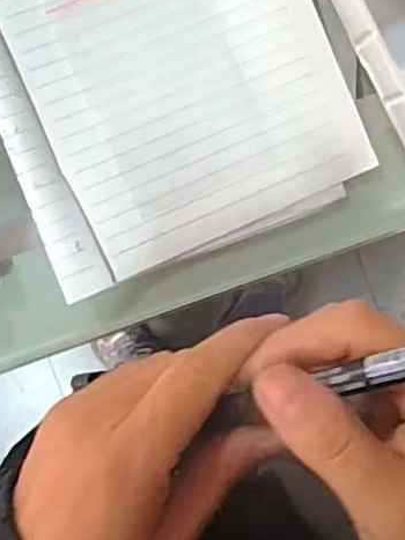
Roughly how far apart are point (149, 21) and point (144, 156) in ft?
0.202

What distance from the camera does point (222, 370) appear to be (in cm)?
20.6

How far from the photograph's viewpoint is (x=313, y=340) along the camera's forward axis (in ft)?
0.647

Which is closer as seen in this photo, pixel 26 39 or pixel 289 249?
pixel 26 39

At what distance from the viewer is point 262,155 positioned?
0.304 metres

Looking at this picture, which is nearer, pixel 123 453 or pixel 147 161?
pixel 123 453

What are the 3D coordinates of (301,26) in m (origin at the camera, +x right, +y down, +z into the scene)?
(0.046, -0.113, 0.296)

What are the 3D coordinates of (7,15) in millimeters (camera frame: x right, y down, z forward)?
(-85, -111, 281)

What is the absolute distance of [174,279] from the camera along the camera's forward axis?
31.4 cm

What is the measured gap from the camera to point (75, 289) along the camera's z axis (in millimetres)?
292

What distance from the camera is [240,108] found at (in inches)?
11.79

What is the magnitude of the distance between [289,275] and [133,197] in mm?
896

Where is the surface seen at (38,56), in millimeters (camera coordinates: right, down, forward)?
(-72, -95, 285)

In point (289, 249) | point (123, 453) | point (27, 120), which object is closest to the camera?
point (123, 453)

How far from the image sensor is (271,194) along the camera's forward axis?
1.011 feet

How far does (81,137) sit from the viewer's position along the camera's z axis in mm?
291

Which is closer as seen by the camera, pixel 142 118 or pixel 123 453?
pixel 123 453

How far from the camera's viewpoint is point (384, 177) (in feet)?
1.030

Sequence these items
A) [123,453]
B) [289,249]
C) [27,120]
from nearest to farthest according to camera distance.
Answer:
[123,453]
[27,120]
[289,249]

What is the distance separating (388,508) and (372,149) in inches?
6.88

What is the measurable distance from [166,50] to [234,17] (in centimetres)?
3.5

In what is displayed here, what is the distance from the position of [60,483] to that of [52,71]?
0.578 ft
